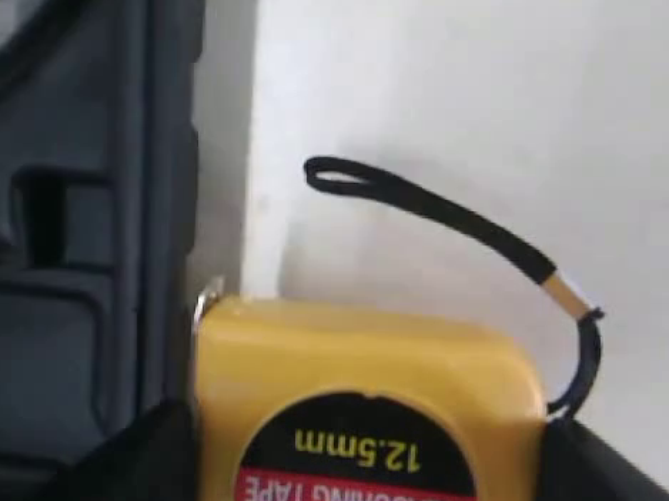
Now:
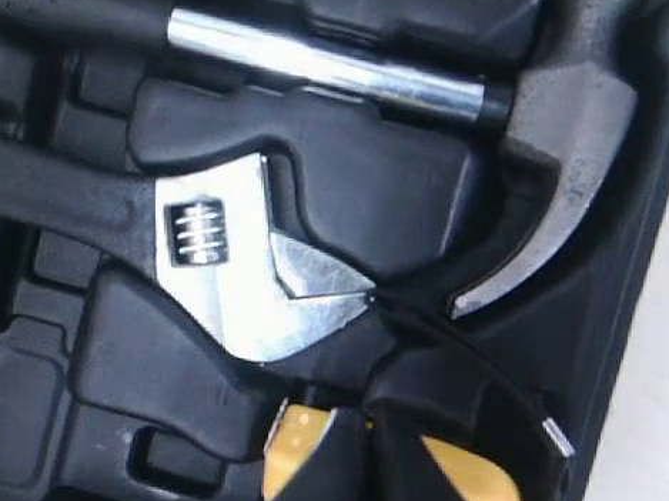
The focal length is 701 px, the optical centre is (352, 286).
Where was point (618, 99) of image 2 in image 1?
out of view
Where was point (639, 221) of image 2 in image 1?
out of view
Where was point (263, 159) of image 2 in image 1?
out of view
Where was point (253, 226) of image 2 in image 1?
out of view
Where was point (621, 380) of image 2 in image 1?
[265, 163]
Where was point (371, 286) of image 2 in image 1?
out of view
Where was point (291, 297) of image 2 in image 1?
out of view
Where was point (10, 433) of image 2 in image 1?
out of view
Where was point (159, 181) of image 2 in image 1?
out of view
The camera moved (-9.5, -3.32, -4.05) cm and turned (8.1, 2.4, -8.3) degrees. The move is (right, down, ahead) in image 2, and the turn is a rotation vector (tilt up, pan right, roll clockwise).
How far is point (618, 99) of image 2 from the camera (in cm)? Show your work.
Same point in image 1: out of view, so can't triangulate
Estimated depth ≈ 16.4 cm
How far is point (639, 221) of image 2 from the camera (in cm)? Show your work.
Same point in image 1: out of view, so can't triangulate
Estimated depth ≈ 16.4 cm
